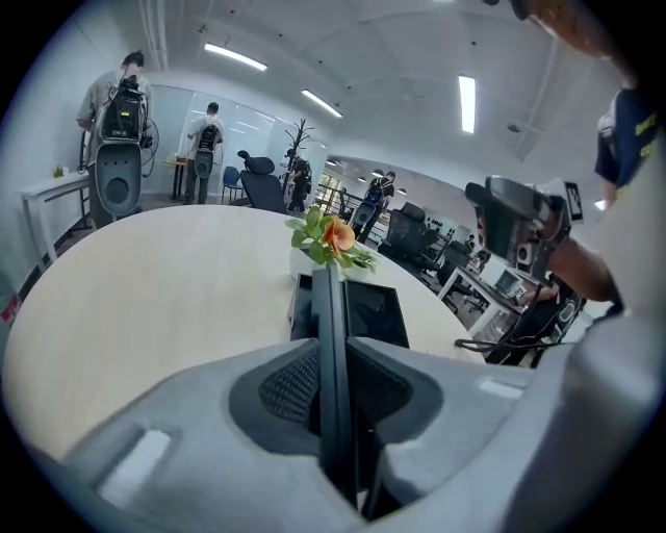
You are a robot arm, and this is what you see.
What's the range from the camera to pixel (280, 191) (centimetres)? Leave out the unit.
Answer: 120.9
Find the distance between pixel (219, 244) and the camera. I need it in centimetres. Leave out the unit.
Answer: 32.4
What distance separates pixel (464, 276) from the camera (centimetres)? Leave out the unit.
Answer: 142.8
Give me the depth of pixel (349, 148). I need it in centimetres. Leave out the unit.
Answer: 451.5
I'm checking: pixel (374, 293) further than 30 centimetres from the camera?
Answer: No.
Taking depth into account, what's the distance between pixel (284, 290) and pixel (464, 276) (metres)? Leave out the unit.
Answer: 1.911
